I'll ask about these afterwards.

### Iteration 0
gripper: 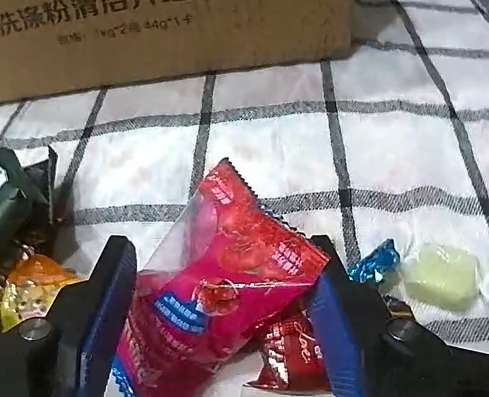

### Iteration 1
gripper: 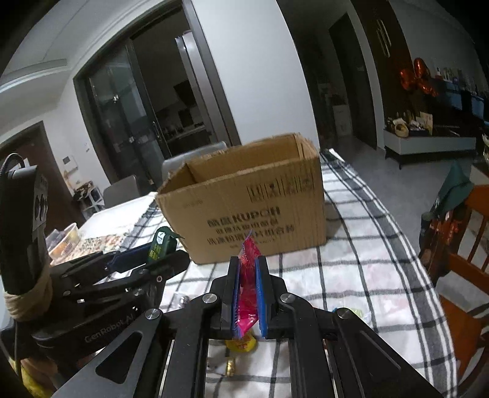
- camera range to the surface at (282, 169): 21.2 cm.
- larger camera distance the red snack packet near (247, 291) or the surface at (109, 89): The surface at (109, 89).
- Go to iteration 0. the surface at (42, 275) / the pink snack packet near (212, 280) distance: 6.7 cm.
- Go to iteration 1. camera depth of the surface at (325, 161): 54.4 cm.
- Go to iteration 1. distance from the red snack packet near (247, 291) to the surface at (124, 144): 208.4 cm.
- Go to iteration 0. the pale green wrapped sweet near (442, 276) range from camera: 13.2 cm.
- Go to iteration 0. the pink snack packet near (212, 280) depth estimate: 11.5 cm.
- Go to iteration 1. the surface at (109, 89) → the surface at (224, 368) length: 223.4 cm.
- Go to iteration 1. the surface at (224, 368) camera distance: 15.9 cm.
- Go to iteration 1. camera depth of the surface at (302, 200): 23.5 cm.
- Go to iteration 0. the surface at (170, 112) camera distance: 21.0 cm.
